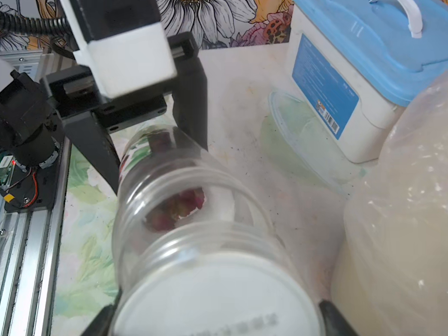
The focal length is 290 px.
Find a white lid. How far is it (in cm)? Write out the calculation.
Position in the image: (216, 330)
Endpoints: (112, 325), (322, 325)
Apparent size = 322 − 112 = 210 px
Actual size ≈ 5.5 cm
Depth = focal length × actual size ÷ apparent size = 290 × 5.5 ÷ 210 = 7.6 cm
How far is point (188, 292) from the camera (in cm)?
7.2
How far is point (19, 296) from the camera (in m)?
0.381
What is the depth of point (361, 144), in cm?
48.8
